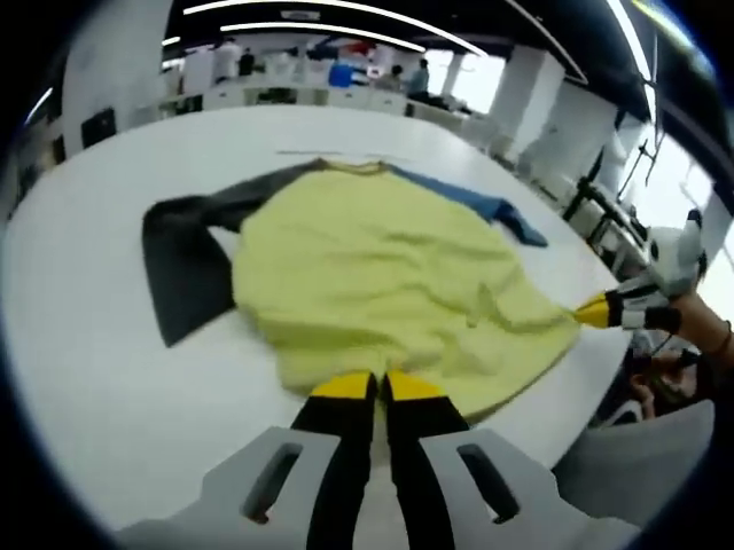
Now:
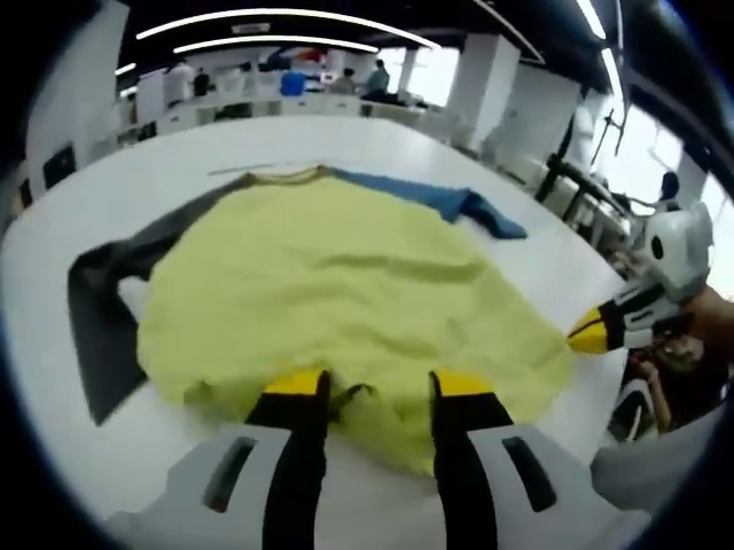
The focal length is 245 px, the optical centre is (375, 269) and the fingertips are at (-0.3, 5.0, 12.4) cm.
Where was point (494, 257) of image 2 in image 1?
[519, 258]
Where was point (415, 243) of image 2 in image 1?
[460, 235]
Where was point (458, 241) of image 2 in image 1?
[492, 239]
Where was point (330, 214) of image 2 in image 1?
[394, 204]
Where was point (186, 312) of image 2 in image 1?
[279, 260]
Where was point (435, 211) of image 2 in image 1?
[476, 213]
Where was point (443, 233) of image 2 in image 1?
[482, 230]
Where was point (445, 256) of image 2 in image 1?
[482, 248]
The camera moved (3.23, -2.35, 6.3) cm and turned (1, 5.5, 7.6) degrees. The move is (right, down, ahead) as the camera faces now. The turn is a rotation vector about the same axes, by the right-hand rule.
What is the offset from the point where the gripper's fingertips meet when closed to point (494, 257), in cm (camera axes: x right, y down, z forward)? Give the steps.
Same point in image 1: (519, 258)
Lens distortion: too large to triangulate
Depth by eye ≈ 28.2 cm
Right of the camera ≈ 15.0 cm
Down from the camera ≈ -1.5 cm
Offset = (right, down, depth) − fingertips = (15.0, -1.5, 28.2) − (-0.3, 5.0, 12.4) = (15.3, -6.5, 15.8) cm
Between the fingers? no
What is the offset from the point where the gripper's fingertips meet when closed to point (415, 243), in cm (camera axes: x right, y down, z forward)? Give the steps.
Same point in image 1: (460, 235)
Lens distortion: too large to triangulate
Depth by eye ≈ 25.5 cm
Right of the camera = (x − centre x) × depth / focal length = (415 − 375) × 25.5 / 245 = 4.2 cm
Down from the camera = (y − centre y) × depth / focal length = (243 − 269) × 25.5 / 245 = -2.7 cm
Offset = (right, down, depth) − fingertips = (4.2, -2.7, 25.5) − (-0.3, 5.0, 12.4) = (4.5, -7.7, 13.1) cm
Between the fingers? no
